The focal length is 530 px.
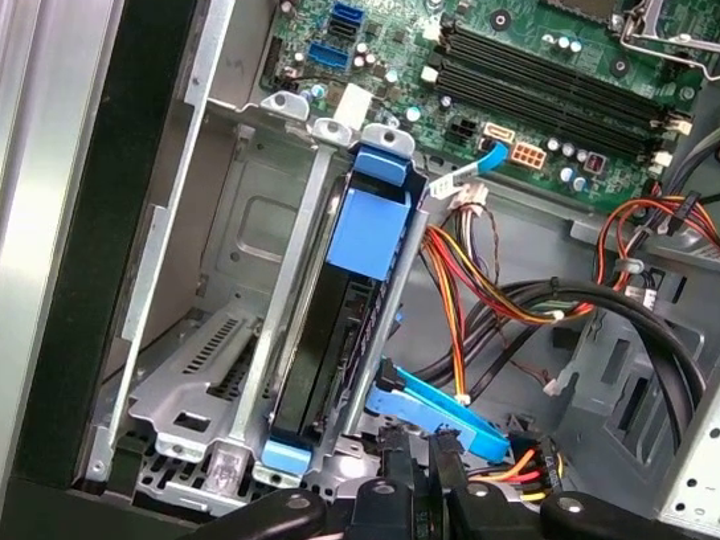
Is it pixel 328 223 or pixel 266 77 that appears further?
pixel 266 77

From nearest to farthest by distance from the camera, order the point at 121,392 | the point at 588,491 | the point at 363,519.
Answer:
the point at 363,519 → the point at 121,392 → the point at 588,491

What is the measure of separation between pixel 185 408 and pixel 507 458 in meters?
0.122

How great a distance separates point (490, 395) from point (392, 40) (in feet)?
0.764

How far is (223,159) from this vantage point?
297 mm

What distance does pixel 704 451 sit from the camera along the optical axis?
18.3 centimetres

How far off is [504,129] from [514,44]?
1.97 inches

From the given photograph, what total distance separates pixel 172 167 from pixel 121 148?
0.015 meters

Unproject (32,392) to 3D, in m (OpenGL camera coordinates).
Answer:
(-0.102, -0.038, -0.166)

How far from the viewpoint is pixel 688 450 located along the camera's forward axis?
0.603ft

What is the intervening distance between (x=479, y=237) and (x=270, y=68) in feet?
0.522

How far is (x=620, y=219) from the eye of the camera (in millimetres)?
320

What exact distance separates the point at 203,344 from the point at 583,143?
0.243m

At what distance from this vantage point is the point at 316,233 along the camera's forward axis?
18.3cm

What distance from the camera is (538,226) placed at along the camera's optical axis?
32.7 centimetres

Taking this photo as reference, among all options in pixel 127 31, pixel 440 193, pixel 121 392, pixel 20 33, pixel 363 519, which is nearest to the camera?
pixel 363 519

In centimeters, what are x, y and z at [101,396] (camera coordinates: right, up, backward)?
(-8.3, -4.1, -17.1)

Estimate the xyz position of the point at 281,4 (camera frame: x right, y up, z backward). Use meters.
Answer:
(-0.044, 0.149, -0.291)

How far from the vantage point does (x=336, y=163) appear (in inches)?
6.89

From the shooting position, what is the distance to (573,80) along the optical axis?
0.295m

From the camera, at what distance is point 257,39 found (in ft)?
0.934

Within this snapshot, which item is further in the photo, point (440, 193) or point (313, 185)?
point (440, 193)
